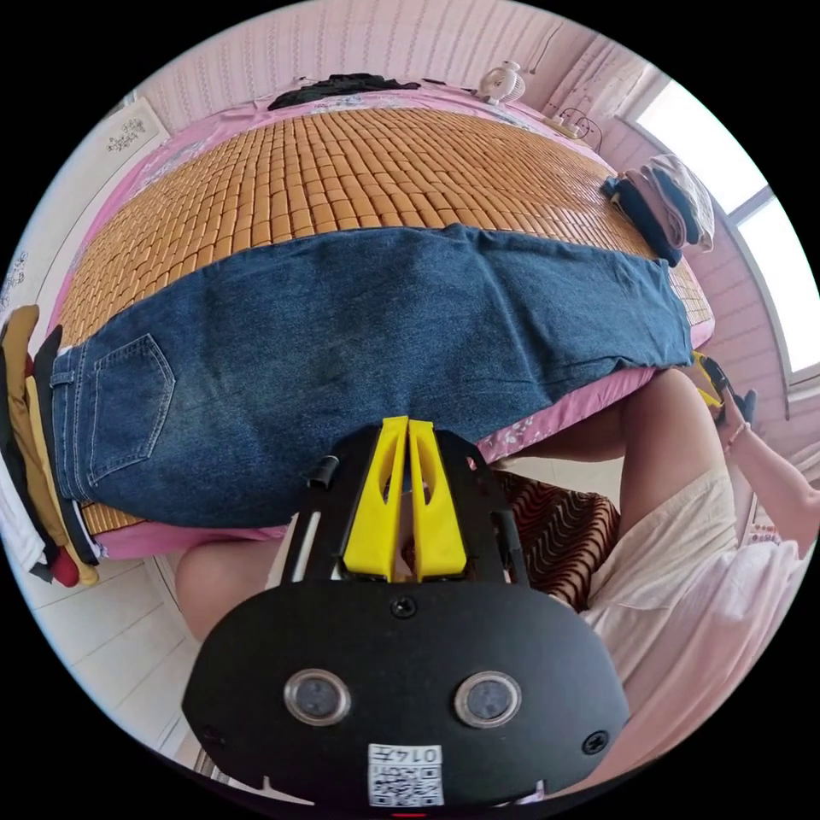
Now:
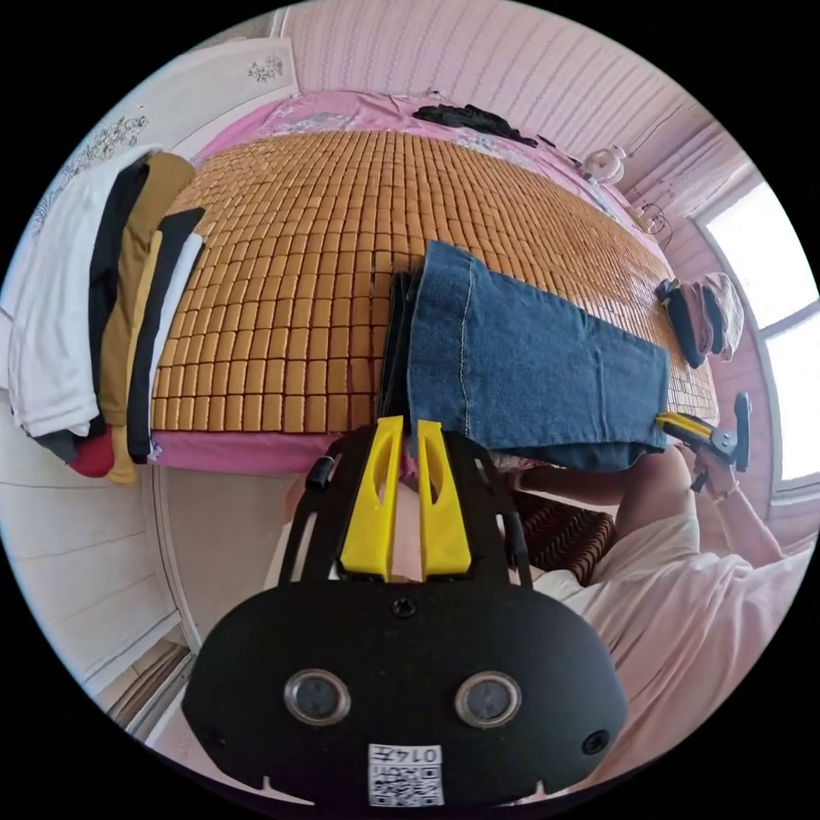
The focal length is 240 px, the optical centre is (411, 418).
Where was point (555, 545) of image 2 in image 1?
[537, 551]
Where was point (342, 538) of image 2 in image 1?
on the gripper
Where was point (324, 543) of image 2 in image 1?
on the gripper
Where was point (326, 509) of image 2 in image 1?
on the gripper
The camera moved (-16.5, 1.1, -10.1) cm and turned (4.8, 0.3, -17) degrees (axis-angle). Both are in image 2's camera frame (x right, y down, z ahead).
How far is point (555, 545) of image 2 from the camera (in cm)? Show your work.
In image 1: (537, 551)
Lens distortion: too large to triangulate
Depth ≈ 37.5 cm
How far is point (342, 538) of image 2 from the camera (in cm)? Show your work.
In image 1: it moves with the camera, so can't triangulate
Depth ≈ 6.6 cm
